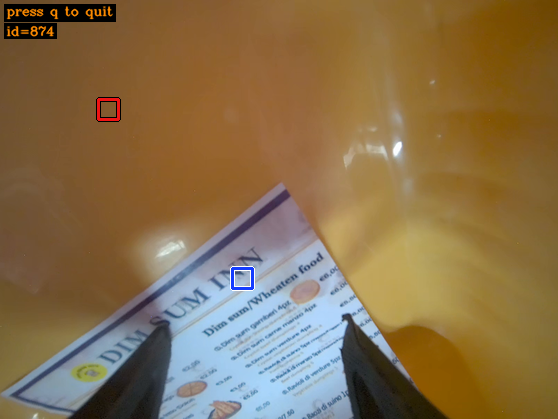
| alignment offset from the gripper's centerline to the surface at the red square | 4 centimetres to the left / 8 centimetres up |
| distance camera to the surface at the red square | 6 centimetres |
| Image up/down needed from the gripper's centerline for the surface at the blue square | Up |
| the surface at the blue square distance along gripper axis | 1 centimetre |
